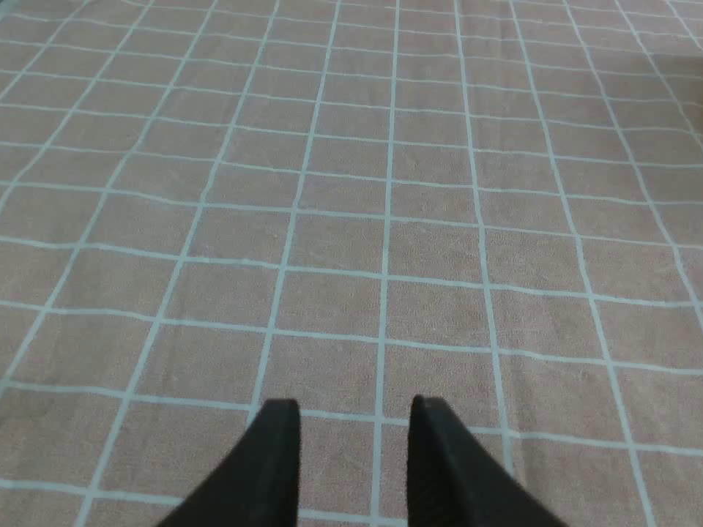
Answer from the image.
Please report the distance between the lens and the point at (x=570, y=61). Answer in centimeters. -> 50.9
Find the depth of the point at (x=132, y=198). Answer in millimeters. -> 340
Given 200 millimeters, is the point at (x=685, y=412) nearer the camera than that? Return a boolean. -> False
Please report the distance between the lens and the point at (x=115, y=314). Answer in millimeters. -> 281
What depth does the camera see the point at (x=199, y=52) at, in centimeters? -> 46.8
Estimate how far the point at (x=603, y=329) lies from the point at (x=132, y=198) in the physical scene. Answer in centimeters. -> 23.9
